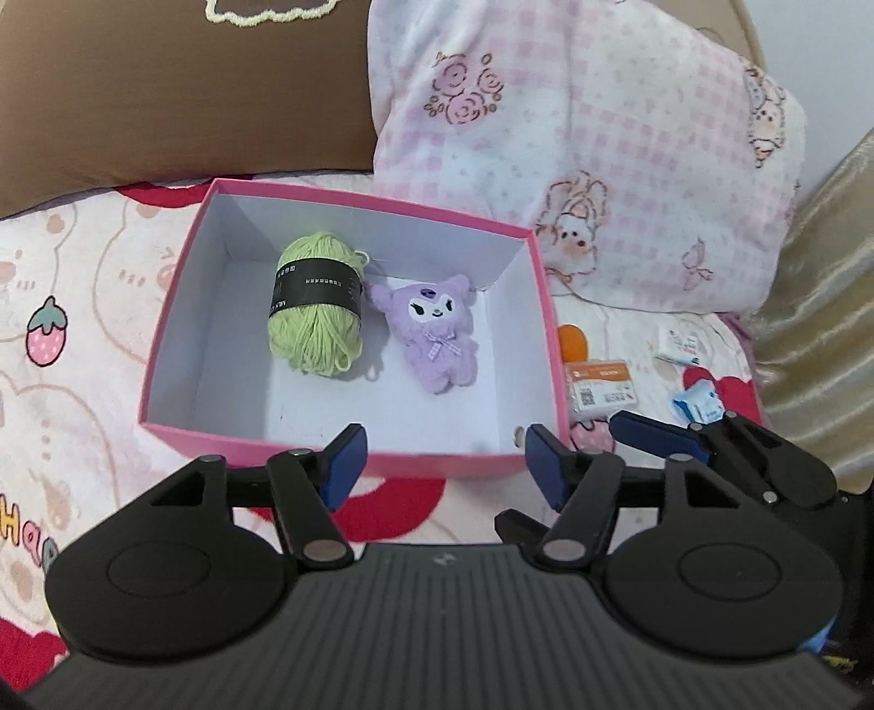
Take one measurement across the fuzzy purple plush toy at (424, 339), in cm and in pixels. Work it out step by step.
Real size ≈ 10.0 cm
Edges: (418, 284), (430, 391)
Size in pixels = sqrt((430 - 418)^2 + (391 - 284)^2) = 108 px
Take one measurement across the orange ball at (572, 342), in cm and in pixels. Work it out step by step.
Real size ≈ 4.0 cm
Edges: (570, 324), (576, 362)
Size in pixels = sqrt((576 - 570)^2 + (362 - 324)^2) = 38 px
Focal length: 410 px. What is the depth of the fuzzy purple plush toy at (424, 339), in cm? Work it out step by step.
Distance = focal length * real size / size in pixels = 410 * 10.0 / 108 = 38.0 cm
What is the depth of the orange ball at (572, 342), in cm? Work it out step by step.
Distance = focal length * real size / size in pixels = 410 * 4.0 / 38 = 43.2 cm
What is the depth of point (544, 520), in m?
0.346
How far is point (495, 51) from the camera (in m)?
0.298
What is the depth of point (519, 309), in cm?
36.8
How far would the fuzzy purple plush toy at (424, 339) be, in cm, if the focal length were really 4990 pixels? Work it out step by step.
Distance = focal length * real size / size in pixels = 4990 * 10.0 / 108 = 462.0 cm
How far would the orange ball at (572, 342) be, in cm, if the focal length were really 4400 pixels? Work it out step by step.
Distance = focal length * real size / size in pixels = 4400 * 4.0 / 38 = 463.2 cm
